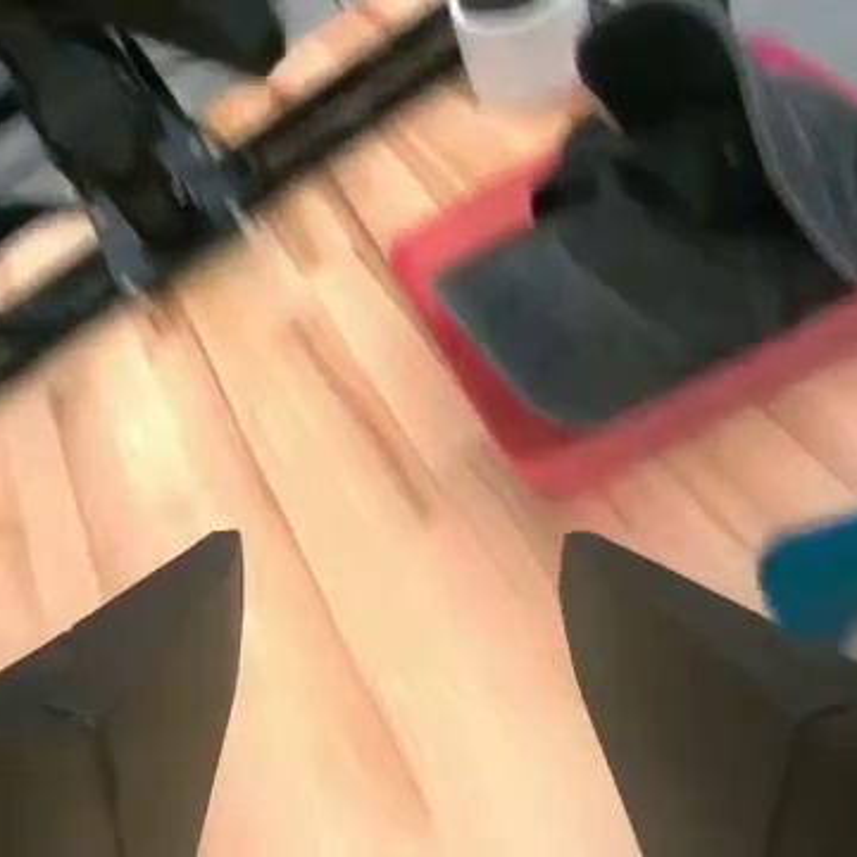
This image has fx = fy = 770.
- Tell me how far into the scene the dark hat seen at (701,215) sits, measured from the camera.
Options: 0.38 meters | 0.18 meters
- 0.38 meters
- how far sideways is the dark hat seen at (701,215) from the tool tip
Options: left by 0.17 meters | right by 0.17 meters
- right by 0.17 meters
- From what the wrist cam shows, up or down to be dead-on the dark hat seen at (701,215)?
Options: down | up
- up
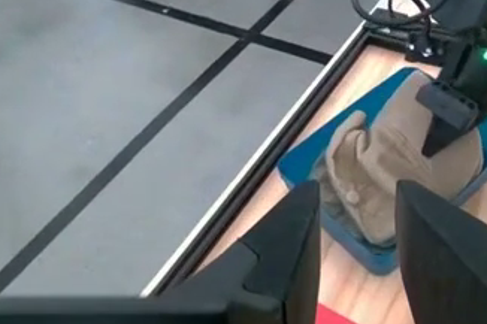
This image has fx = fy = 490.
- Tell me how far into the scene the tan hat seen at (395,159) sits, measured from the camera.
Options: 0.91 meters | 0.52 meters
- 0.52 meters
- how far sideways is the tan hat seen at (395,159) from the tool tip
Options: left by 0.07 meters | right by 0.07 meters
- right by 0.07 meters
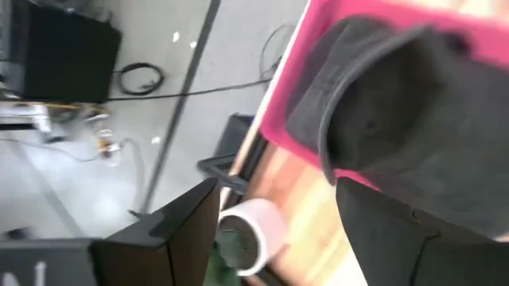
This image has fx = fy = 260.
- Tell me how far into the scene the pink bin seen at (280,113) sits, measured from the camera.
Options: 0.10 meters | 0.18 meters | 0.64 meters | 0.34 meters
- 0.34 meters
